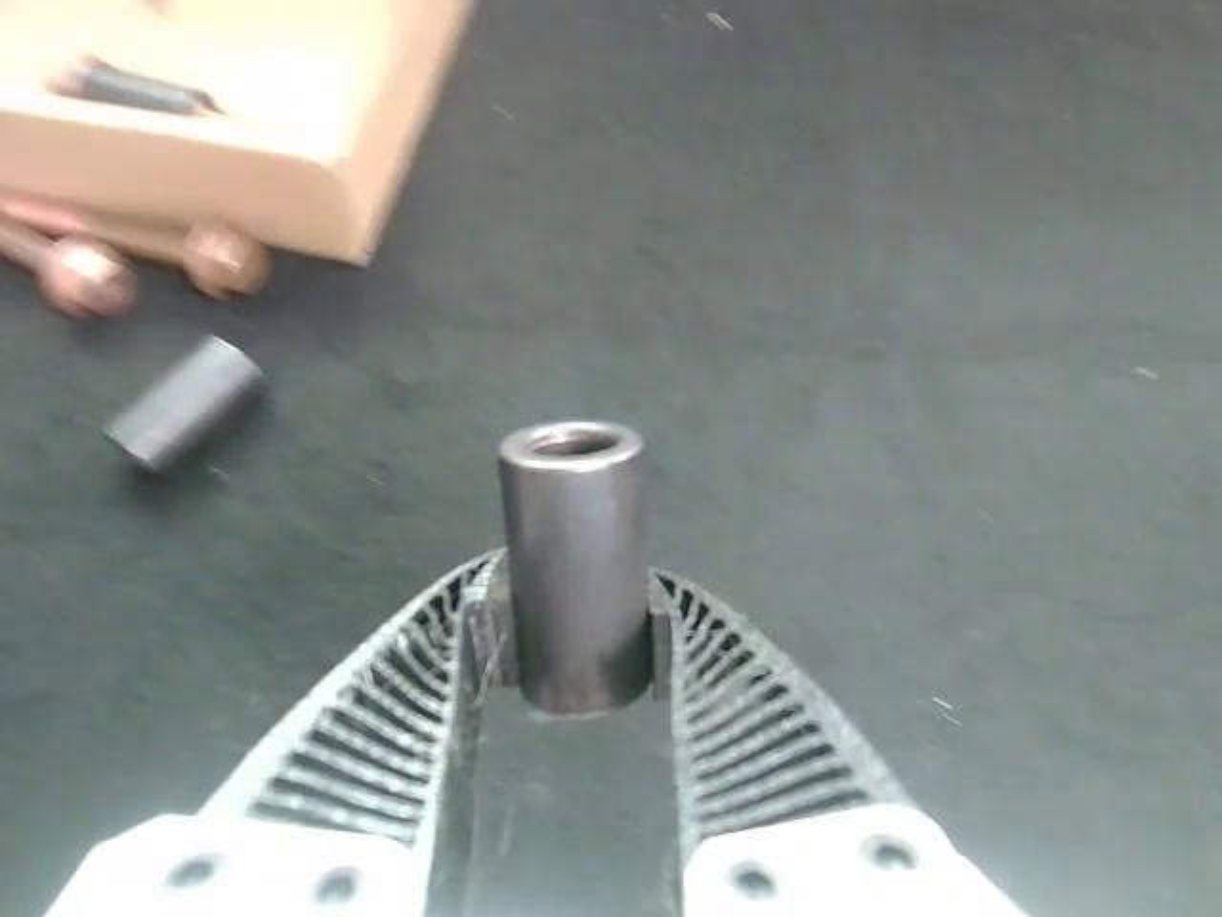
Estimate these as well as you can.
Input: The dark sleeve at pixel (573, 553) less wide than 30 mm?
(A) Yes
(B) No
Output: A
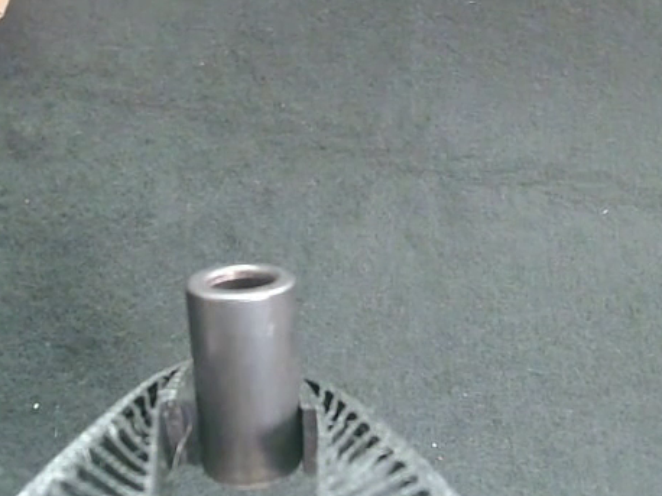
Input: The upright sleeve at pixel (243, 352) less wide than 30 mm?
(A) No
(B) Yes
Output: B
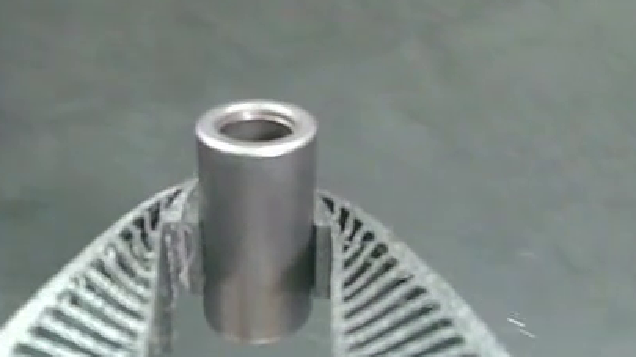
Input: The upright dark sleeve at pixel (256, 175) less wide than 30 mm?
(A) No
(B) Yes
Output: B
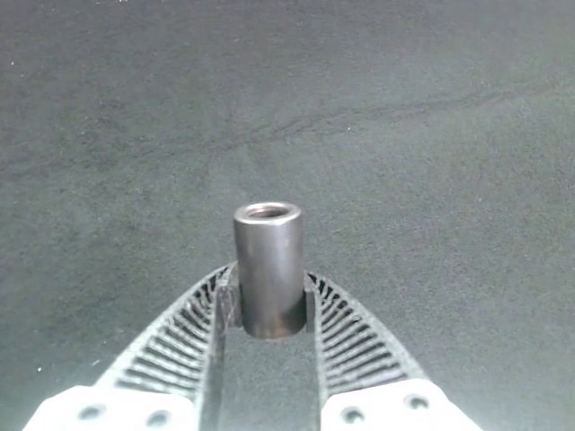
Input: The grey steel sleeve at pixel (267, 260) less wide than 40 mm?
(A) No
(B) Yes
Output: B
